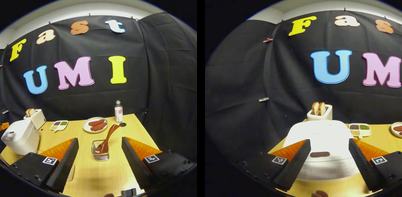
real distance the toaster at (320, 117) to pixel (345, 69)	0.430 m
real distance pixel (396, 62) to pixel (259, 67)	1.258 m
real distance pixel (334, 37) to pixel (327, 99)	0.599 m
